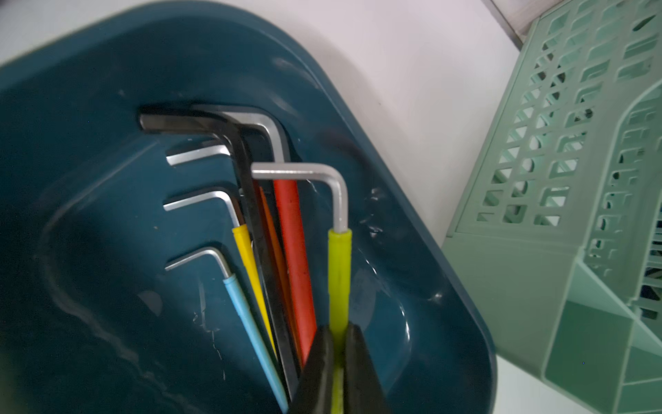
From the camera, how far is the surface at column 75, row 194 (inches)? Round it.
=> approximately 4 in
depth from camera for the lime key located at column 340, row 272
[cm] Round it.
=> approximately 8 cm
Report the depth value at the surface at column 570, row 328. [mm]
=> approximately 176 mm
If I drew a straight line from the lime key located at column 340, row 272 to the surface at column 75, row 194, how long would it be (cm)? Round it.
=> approximately 13 cm
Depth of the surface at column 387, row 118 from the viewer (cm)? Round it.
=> approximately 19 cm
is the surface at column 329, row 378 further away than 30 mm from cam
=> yes
